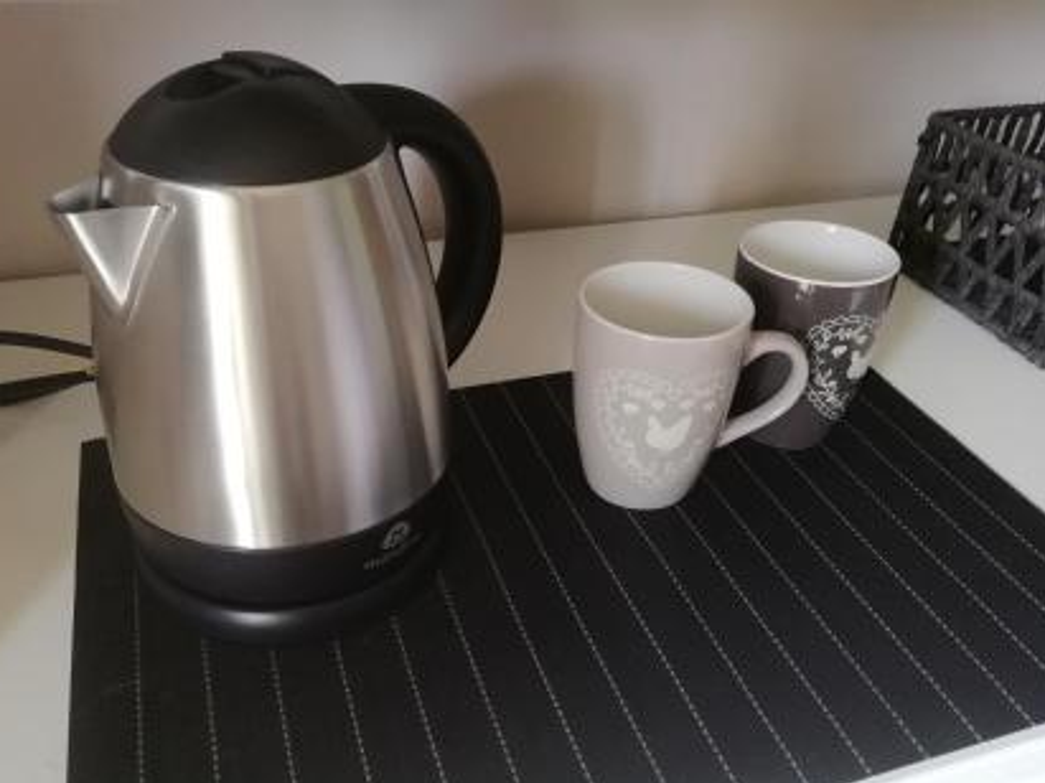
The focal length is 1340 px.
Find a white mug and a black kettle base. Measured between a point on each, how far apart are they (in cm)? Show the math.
White mug: pixel (664, 377), depth ≈ 61.8 cm
Black kettle base: pixel (293, 613), depth ≈ 58.3 cm
Difference in the image plane ≈ 19.5 cm
Depth difference = 61.8 - 58.3 = 3.5 cm
Straight-line distance = √(difference in the image plane² + depth difference²) = √(19.5² + 3.5²) = 19.8 cm
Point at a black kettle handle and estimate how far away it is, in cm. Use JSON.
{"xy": [456, 202], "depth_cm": 61.6}
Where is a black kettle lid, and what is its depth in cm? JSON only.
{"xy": [245, 125], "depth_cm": 51.2}
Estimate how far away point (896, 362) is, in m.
0.832
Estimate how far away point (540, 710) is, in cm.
57.3
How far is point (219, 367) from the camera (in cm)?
53.0
